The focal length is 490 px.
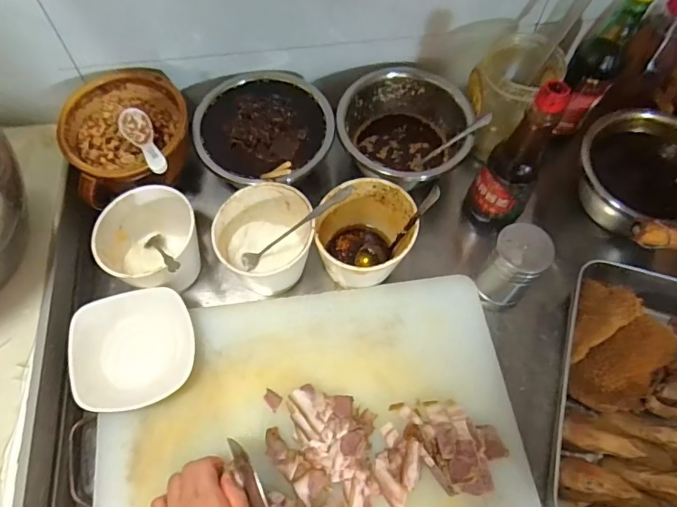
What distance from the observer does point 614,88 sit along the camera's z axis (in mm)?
638

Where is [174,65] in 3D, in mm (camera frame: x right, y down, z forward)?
(-212, -241, 639)

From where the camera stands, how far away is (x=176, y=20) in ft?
2.13

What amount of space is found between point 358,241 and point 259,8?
348 millimetres

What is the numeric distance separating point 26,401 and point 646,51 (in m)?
0.79

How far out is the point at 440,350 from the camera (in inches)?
21.84

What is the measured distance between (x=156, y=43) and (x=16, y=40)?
0.16m

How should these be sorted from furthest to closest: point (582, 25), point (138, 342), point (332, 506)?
point (582, 25), point (138, 342), point (332, 506)

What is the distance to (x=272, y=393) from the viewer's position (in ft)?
1.74

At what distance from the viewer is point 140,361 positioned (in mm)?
526

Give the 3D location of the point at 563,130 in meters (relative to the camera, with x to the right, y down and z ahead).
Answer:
(0.314, -0.171, 0.698)

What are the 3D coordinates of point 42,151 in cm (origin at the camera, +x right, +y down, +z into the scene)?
(-37.8, -13.0, 62.5)

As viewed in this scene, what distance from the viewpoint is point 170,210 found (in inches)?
24.56

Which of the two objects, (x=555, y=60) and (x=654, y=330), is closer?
(x=654, y=330)

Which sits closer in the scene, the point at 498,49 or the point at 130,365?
the point at 130,365

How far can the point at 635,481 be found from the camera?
1.637ft

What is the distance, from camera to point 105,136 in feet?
2.04

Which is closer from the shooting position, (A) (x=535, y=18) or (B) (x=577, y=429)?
(B) (x=577, y=429)

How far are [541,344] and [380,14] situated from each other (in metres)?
0.49

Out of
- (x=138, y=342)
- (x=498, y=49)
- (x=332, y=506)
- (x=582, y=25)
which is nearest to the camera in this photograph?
(x=332, y=506)

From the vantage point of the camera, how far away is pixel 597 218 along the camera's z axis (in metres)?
0.66

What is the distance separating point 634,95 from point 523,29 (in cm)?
16.5

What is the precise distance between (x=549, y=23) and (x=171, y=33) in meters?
0.49
